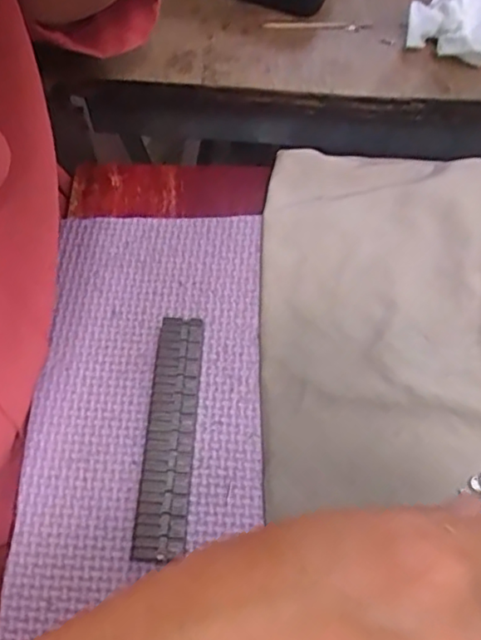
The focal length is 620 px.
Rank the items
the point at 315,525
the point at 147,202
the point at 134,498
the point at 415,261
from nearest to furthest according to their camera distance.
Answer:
the point at 315,525
the point at 134,498
the point at 415,261
the point at 147,202

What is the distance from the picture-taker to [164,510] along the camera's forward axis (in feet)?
0.767

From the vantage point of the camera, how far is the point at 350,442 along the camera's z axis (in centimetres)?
25.4

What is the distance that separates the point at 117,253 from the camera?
29.7 cm

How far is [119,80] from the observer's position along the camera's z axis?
0.315 meters

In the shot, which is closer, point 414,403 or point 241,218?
point 414,403

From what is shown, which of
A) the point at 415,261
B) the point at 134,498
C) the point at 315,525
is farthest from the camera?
the point at 415,261

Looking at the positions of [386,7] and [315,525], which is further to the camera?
[386,7]

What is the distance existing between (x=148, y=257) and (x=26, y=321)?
0.226ft

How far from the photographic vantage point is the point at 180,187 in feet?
1.059

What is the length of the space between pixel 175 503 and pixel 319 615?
0.110m

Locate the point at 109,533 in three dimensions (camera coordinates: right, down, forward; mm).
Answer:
(-50, 82, 240)

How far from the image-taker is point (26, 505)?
24.5 centimetres

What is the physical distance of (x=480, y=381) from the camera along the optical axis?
261 mm

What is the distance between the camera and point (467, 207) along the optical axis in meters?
0.302

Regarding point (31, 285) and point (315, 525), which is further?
point (31, 285)

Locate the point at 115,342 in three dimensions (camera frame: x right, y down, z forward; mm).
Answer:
(-56, 10, 276)

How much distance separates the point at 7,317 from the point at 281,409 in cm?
11.9

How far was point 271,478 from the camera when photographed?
0.246 meters

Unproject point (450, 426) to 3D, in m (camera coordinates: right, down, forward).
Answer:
(0.086, 0.044, 0.253)

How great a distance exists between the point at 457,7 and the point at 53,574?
0.313 meters

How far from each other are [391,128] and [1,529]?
280mm

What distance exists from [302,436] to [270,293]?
68mm
